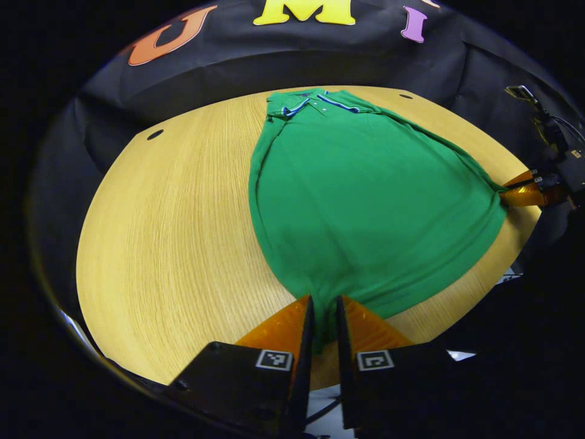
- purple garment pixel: Not in view
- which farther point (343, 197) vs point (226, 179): point (226, 179)
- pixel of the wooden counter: (184, 244)
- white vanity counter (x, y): Not in this picture
